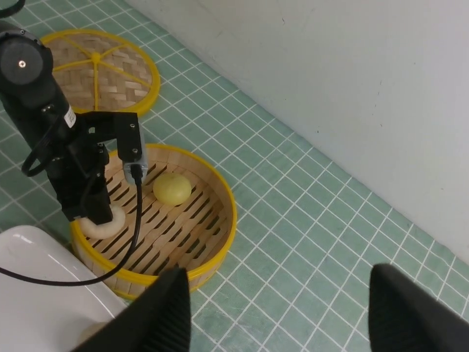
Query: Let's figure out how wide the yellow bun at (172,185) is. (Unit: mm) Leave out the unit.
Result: 55
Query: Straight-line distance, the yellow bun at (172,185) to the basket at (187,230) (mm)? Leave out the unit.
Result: 70
